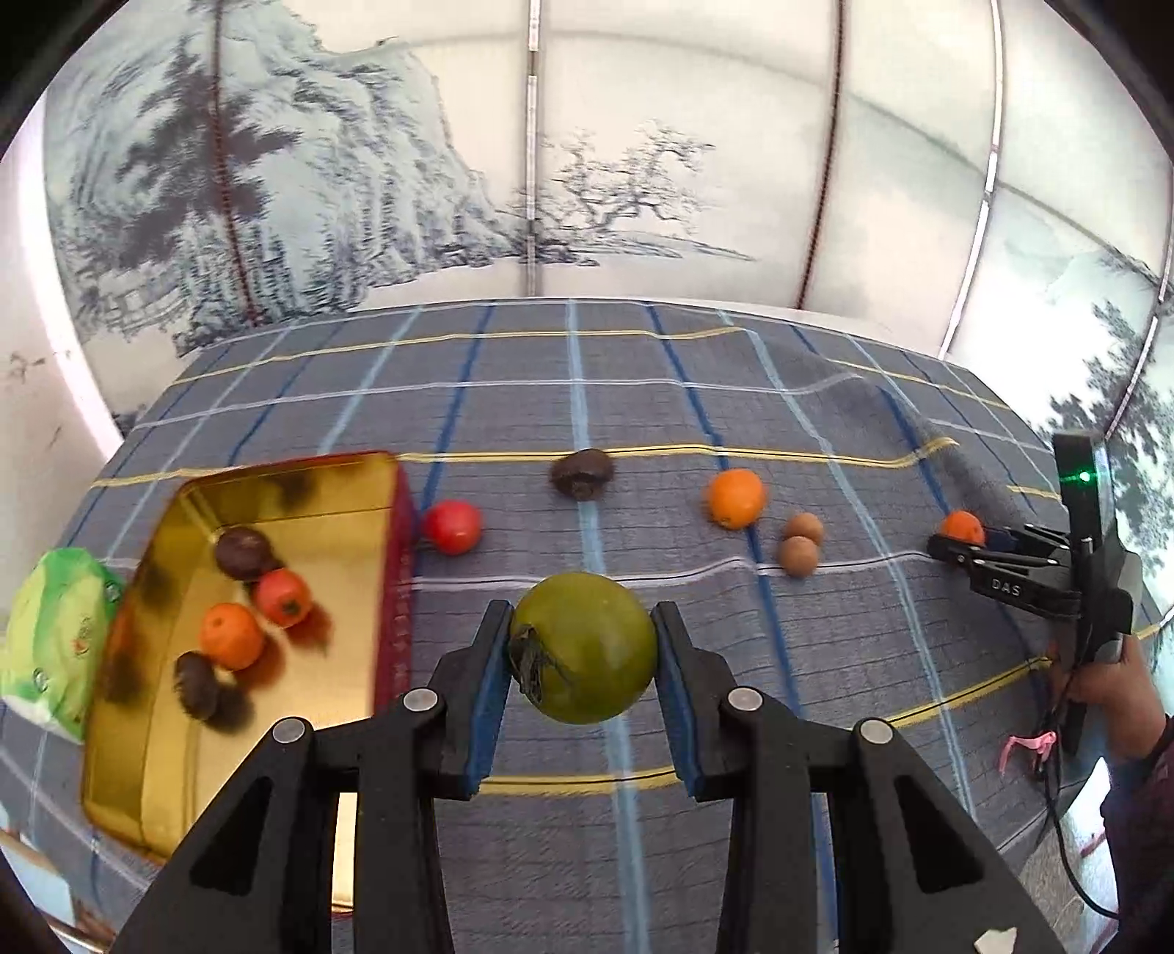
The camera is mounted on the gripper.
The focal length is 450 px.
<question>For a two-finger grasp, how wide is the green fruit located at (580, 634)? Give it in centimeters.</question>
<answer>Just about 3.3 cm.</answer>
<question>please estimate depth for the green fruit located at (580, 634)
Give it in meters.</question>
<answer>I'd estimate 0.092 m.</answer>
